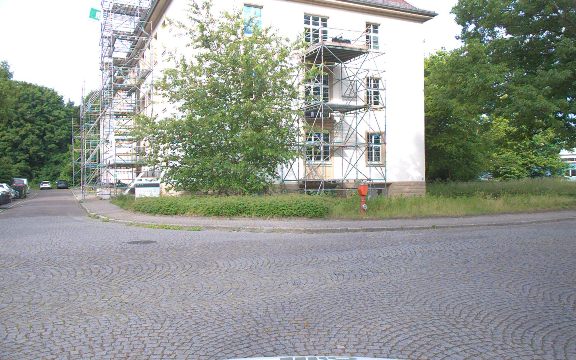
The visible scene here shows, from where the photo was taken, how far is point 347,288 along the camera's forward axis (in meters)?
6.62

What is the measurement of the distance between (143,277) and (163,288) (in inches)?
29.6

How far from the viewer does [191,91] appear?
71.0 feet

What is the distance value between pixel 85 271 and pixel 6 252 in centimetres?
327

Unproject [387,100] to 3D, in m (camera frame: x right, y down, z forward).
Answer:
(6.34, -4.90, 32.36)

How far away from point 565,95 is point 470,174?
67.2ft

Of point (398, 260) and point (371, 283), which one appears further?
point (398, 260)

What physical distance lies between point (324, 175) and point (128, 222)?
575 inches

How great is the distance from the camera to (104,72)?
3724cm

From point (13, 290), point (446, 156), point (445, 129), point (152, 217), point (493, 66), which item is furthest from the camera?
point (446, 156)

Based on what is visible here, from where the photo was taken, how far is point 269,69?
20886 mm

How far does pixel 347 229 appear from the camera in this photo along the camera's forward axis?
15.2m

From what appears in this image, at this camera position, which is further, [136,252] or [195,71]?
[195,71]

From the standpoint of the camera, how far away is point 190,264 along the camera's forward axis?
855 centimetres

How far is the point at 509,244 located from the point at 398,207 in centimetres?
779

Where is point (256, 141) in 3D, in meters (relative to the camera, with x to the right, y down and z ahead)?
(-1.59, -1.49, 21.25)

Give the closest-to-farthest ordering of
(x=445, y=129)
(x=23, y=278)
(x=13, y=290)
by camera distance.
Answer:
(x=13, y=290) → (x=23, y=278) → (x=445, y=129)

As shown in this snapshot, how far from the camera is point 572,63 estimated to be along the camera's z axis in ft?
69.2

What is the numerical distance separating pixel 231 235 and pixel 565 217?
39.9 ft

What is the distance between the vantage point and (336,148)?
3068 centimetres

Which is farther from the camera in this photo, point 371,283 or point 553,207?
point 553,207

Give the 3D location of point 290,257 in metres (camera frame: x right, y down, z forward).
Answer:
(-0.05, 1.43, 9.10)

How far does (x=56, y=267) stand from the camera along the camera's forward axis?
27.5 ft
